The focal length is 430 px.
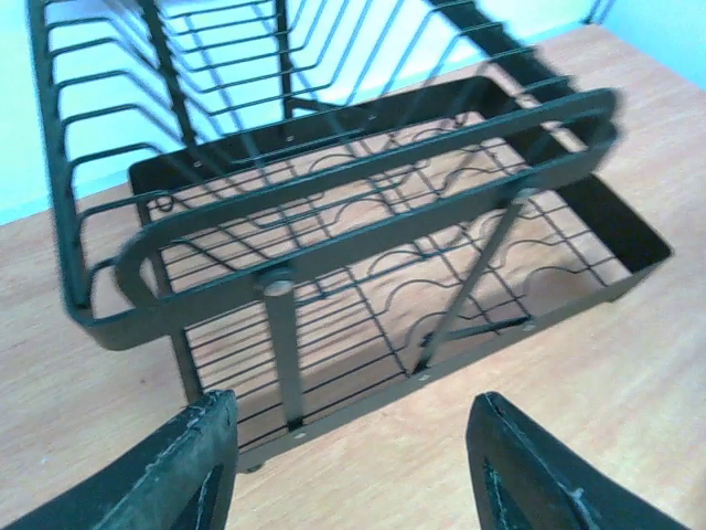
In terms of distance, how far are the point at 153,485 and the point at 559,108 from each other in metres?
0.140

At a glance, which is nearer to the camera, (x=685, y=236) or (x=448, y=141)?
(x=448, y=141)

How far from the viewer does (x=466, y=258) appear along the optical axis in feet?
1.442

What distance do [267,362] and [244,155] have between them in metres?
0.219

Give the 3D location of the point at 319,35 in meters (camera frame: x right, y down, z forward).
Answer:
(-0.035, -0.262, 0.499)

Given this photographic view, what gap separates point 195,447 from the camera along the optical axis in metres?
0.077

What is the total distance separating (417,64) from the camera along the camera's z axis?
61.7 cm

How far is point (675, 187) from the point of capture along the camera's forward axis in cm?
51.9

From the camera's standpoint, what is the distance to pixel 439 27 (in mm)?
589

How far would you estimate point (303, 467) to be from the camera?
32.6 centimetres

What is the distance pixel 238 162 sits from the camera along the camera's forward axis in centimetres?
43.8

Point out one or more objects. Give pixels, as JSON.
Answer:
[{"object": "rack", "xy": [364, 155]}]

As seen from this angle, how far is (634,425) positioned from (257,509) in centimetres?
31.1

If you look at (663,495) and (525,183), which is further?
(663,495)

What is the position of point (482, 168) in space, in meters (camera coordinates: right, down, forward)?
(0.158, -0.111, 0.512)

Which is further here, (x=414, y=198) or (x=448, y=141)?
(x=414, y=198)

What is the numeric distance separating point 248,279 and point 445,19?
0.189 m

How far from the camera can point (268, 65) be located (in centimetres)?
49.2
